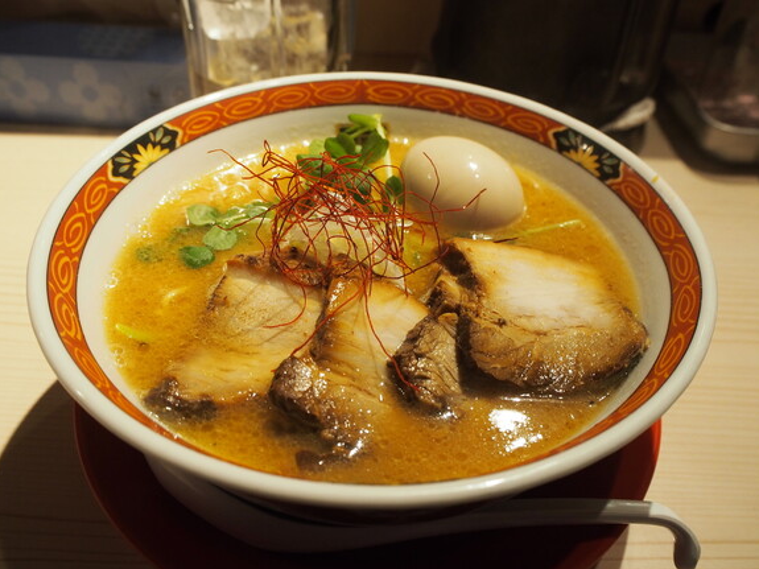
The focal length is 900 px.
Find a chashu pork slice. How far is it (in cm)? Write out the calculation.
Position in the image: (535, 317)
Edge pixels: (442, 275), (635, 359)
Size in pixels = √((635 − 442)² + (359 − 275)²) = 210 px
True size ≈ 6.6 cm
Distance = focal length × true size ÷ size in pixels = 900 × 6.6 ÷ 210 = 28.3 cm
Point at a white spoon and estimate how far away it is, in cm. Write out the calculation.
Position in the image: (375, 535)
Edge pixels: (161, 483), (688, 527)
Size in pixels = √((688 − 161)² + (527 − 483)²) = 529 px
True size ≈ 14.6 cm
Distance = focal length × true size ÷ size in pixels = 900 × 14.6 ÷ 529 = 24.8 cm
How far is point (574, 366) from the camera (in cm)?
27.1
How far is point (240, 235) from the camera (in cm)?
32.6
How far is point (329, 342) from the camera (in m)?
0.27
